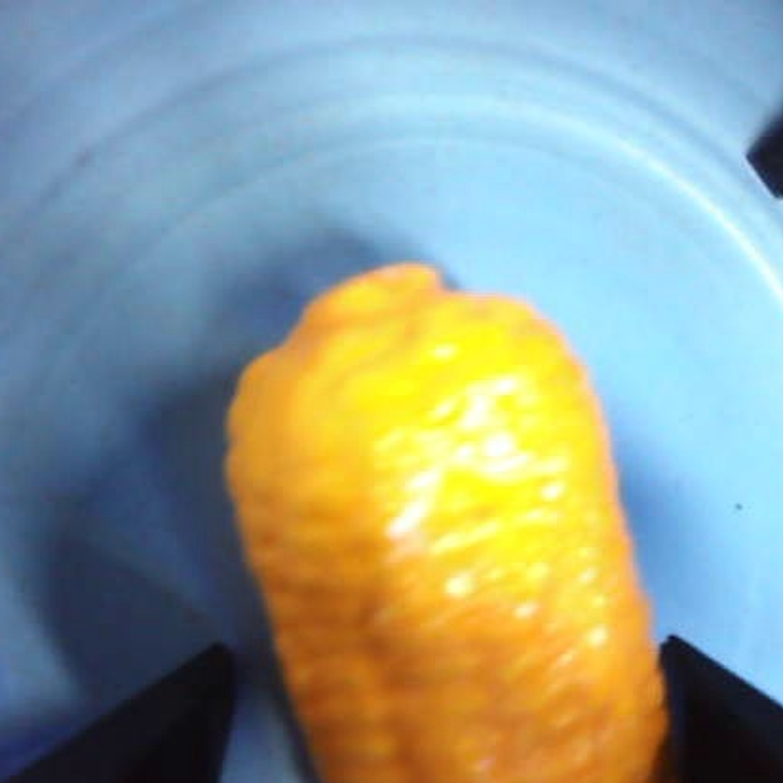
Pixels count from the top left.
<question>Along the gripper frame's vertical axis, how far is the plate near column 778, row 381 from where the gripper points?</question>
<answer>Up 2.9 cm.</answer>
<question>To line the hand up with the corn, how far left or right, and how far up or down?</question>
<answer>Left 0.2 cm / up 2.1 cm.</answer>
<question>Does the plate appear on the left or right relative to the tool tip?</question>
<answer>Right.</answer>
